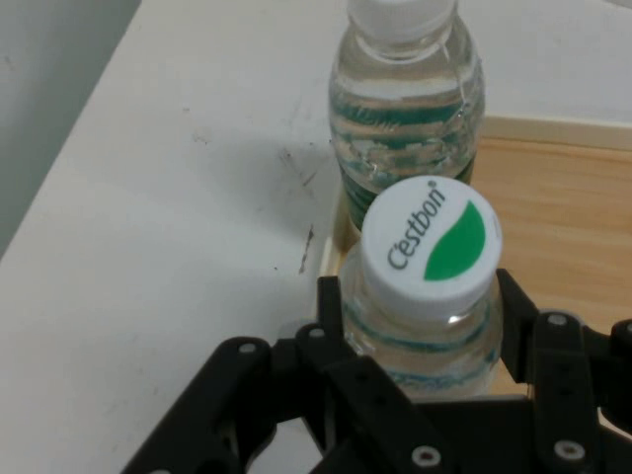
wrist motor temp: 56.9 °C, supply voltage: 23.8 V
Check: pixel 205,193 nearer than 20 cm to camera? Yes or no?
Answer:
No.
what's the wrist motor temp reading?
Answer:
The wrist motor temp is 56.9 °C.
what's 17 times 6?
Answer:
It's 102.
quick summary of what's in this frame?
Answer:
A black gripper is around a clear C'estbon bottle with a white cap, with another bottle behind it and a light wood tray on a scuffed white surface.
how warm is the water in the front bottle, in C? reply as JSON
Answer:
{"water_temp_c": null, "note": "can't tell temperature from a photo"}
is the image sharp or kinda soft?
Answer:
It's a bit soft and low-res, though the main objects are still easy to make out.
